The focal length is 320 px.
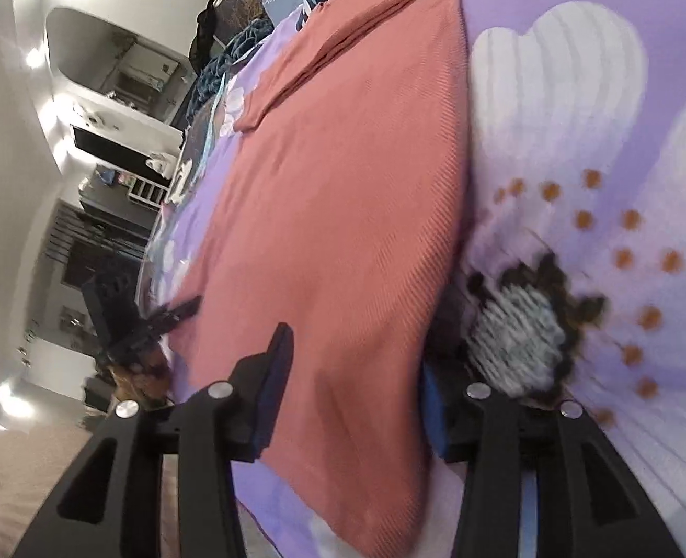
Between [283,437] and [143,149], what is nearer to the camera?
[283,437]

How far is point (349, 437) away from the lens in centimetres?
12.6

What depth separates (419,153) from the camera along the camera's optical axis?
0.131 meters

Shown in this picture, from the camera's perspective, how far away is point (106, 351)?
30.3 cm

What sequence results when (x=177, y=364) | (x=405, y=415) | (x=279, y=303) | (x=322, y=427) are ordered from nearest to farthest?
(x=405, y=415)
(x=322, y=427)
(x=279, y=303)
(x=177, y=364)

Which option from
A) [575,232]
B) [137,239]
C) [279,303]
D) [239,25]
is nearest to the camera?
[575,232]

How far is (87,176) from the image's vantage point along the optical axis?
11.519 feet

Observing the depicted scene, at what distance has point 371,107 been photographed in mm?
172

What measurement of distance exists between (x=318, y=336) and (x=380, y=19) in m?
0.264

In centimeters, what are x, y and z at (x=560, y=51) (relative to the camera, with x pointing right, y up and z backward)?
(8.3, 8.3, -7.7)

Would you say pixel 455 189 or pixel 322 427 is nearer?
pixel 455 189

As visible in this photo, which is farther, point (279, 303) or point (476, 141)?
point (279, 303)

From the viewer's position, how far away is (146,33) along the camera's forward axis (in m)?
1.367

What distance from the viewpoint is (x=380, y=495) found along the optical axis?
0.106 meters

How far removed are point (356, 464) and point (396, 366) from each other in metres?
0.051

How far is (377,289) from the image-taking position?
0.130 metres

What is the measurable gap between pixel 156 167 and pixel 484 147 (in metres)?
3.842

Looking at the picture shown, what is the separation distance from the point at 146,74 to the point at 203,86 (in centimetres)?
313.2

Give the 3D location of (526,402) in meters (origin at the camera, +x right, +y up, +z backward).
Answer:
(0.054, -0.038, -0.080)

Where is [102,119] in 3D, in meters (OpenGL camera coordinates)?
(-2.613, 1.632, -2.416)

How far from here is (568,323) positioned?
73 millimetres

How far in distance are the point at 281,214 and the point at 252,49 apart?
0.865 meters

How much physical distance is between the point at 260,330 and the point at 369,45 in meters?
0.234
